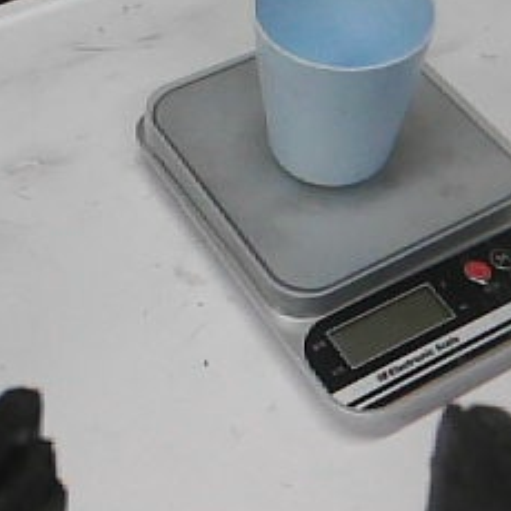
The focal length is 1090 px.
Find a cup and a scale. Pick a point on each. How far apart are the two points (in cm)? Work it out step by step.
Cup: at (343, 16), depth ≈ 48.2 cm
Scale: at (407, 283), depth ≈ 47.6 cm
Offset across the image ≈ 12.1 cm
Depth offset = 48.2 - 47.6 = 0.6 cm
Straight-line distance = √(offset across the image² + depth offset²) = √(12.1² + 0.6²) = 12.1 cm
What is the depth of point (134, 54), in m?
0.60
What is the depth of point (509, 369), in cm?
47.4
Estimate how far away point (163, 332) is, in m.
0.48
